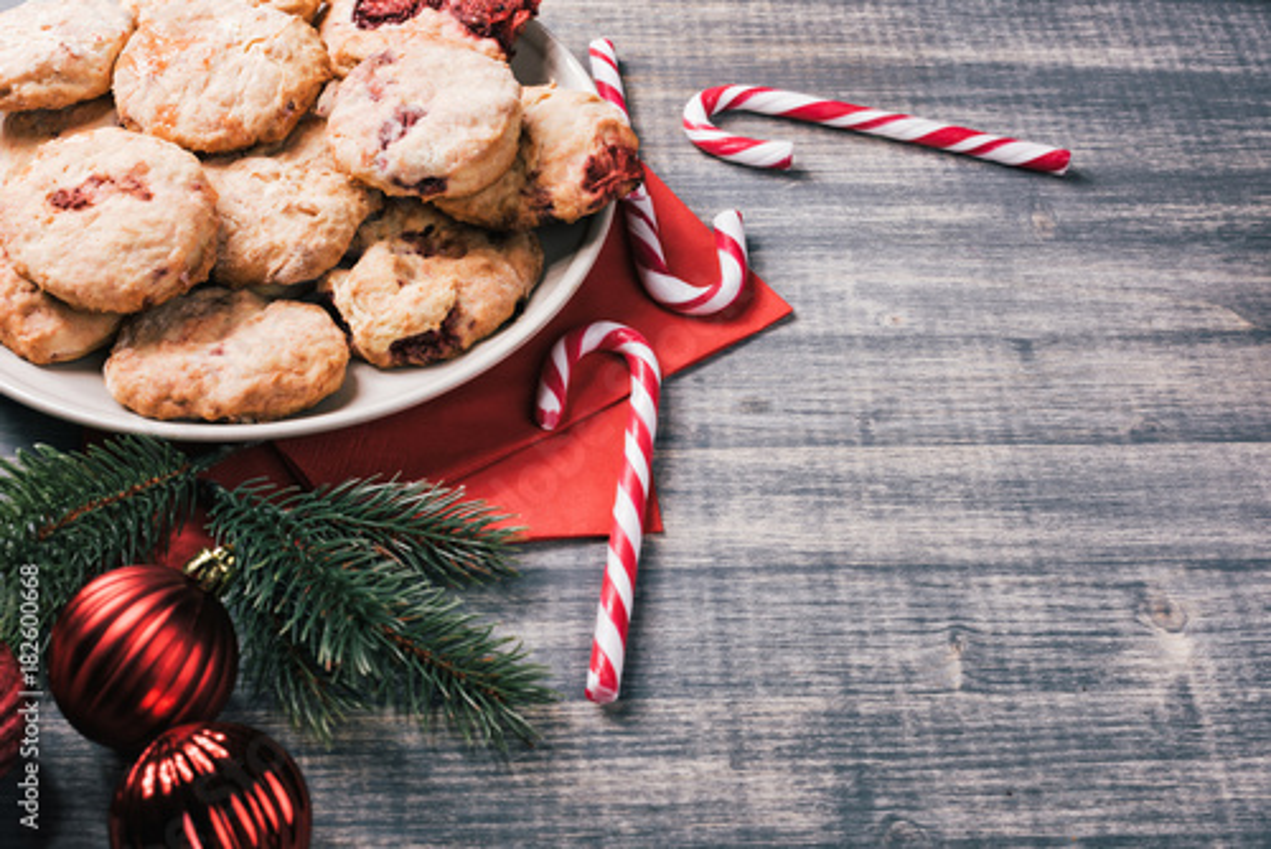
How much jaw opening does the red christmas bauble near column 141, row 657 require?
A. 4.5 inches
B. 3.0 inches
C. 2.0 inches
C. 2.0 inches
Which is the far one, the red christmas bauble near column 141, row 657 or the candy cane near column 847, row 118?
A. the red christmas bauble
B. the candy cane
B. the candy cane
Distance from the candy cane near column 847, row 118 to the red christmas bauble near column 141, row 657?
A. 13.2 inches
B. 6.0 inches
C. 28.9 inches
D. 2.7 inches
A. 13.2 inches
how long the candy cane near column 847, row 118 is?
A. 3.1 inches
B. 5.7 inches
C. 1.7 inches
B. 5.7 inches
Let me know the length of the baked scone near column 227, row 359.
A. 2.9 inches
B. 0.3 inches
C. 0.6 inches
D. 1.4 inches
A. 2.9 inches
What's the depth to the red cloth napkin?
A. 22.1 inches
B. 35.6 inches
A. 22.1 inches
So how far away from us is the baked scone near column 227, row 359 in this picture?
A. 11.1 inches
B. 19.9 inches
B. 19.9 inches
